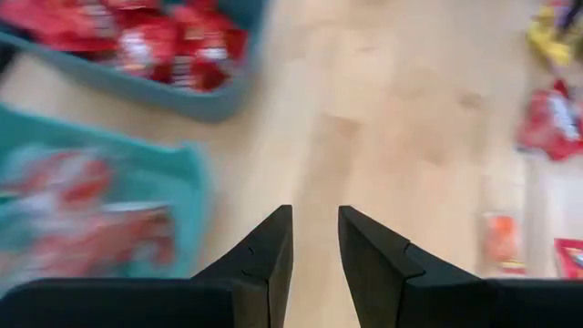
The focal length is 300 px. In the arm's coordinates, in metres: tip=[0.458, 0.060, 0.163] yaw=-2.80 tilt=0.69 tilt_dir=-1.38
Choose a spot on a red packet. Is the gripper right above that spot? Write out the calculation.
Red packet: pixel (567, 246)
Spot straight below the gripper: (284, 248)
Offset right in the picture: about 0.286 m
Offset up in the picture: about 0.001 m
Picture right, in the arm's axes = (cos(yaw), sin(yaw)) = (cos(-2.80), sin(-2.80)) = (-0.942, -0.335)
Picture up, in the arm's axes = (-sin(yaw), cos(yaw)) = (0.335, -0.942)
Move = offset right * picture right + offset up * picture up = 0.286 * (-0.942, -0.335) + 0.001 * (0.335, -0.942) = (-0.269, -0.097) m
New position = tip + move = (0.458, 0.060) + (-0.269, -0.097) = (0.189, -0.037) m
Length of the move = sqrt((-0.269)^2 + (-0.097)^2) = 0.286 m
Lined up (within 0.02 m)? 0.286 >= 0.02, so no
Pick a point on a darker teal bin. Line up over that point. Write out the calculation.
Darker teal bin: pixel (209, 107)
Spot straight below the gripper: (284, 248)
Offset right in the picture: about -0.065 m
Offset up in the picture: about 0.105 m
Picture right, in the arm's axes = (cos(yaw), sin(yaw)) = (cos(-2.80), sin(-2.80)) = (-0.942, -0.335)
Picture up, in the arm's axes = (-sin(yaw), cos(yaw)) = (0.335, -0.942)
Move = offset right * picture right + offset up * picture up = -0.065 * (-0.942, -0.335) + 0.105 * (0.335, -0.942) = (0.096, -0.077) m
New position = tip + move = (0.458, 0.060) + (0.096, -0.077) = (0.554, -0.017) m
Length of the move = sqrt(0.096^2 + (-0.077)^2) = 0.123 m
Lined up before moving (within 0.02 m)? 0.123 >= 0.02, so no
